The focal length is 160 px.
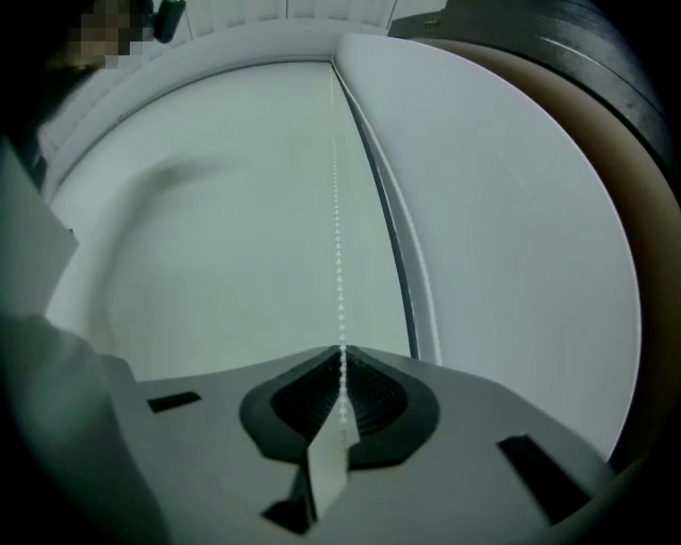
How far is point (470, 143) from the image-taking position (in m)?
0.102
